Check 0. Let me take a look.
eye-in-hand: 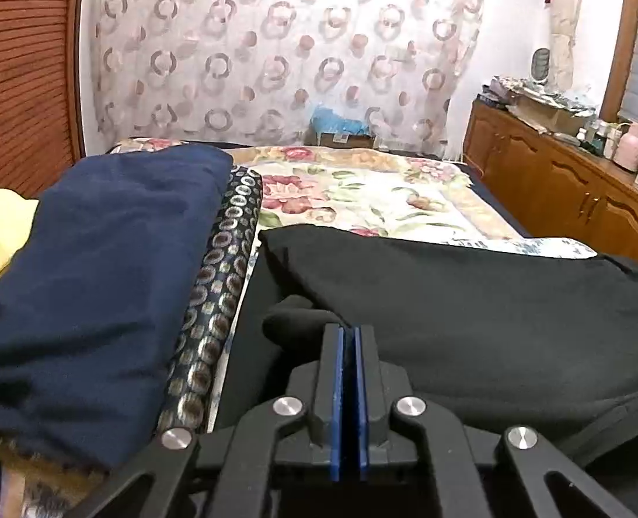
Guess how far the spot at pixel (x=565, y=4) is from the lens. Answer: 4.3 feet
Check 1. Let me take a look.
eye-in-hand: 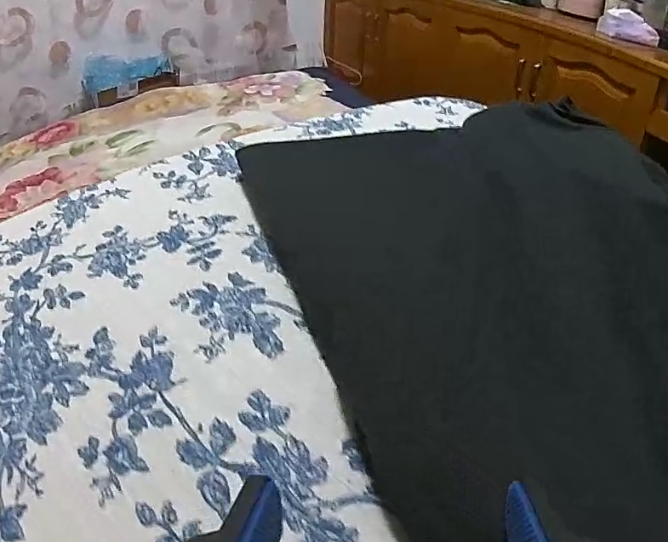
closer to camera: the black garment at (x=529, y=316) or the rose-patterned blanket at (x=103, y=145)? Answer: the black garment
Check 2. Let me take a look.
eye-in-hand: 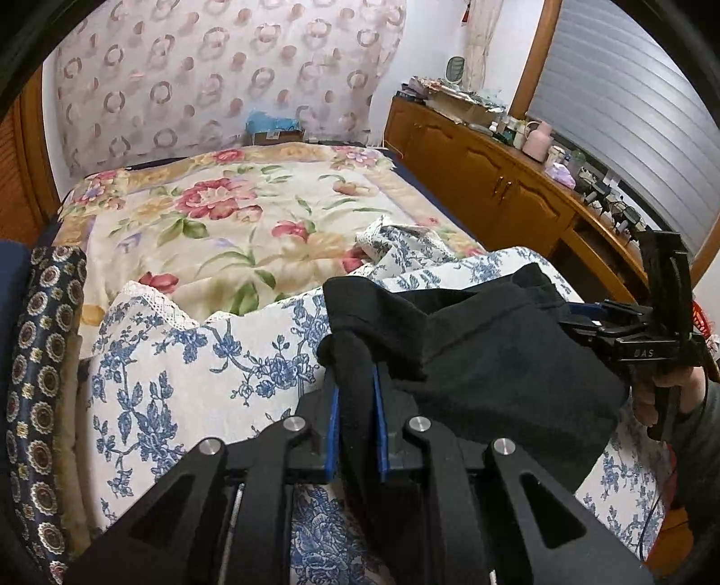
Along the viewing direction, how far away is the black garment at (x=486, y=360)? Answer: 0.4 feet
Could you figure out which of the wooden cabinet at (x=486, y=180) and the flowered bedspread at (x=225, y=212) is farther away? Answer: the wooden cabinet
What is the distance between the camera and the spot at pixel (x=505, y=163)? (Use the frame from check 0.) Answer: 5.8 feet
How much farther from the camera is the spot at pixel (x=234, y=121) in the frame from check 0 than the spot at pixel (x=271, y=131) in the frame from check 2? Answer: 1.8 feet
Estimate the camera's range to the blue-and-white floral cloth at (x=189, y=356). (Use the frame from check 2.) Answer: 0.5 feet
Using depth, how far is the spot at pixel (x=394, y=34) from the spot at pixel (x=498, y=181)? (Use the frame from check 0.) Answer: 3.4 feet
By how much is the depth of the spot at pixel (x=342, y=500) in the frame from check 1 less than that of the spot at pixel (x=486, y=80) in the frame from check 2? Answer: 3.7 feet
